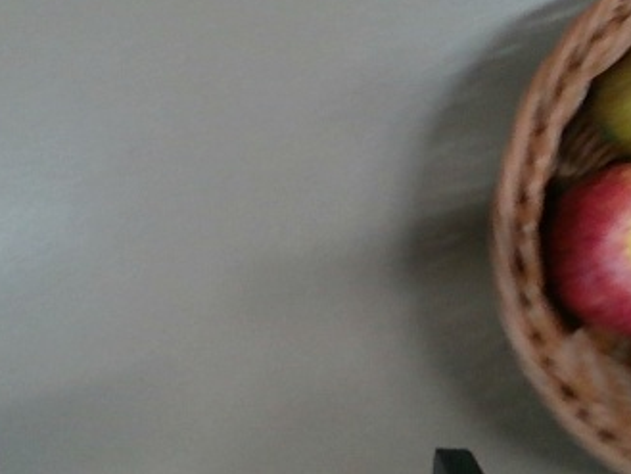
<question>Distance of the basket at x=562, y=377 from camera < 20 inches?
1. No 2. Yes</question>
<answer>2.</answer>
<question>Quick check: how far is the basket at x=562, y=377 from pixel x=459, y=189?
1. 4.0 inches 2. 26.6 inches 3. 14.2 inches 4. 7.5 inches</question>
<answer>1.</answer>
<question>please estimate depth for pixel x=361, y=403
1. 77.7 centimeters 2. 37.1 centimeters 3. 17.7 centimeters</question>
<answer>2.</answer>
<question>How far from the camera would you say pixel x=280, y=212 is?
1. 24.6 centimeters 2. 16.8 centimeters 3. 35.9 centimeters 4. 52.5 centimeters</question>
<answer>3.</answer>
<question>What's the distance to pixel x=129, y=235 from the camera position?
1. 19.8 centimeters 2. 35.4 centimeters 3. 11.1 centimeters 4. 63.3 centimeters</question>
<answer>2.</answer>
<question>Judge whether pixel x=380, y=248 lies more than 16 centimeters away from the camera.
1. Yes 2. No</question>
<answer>1.</answer>
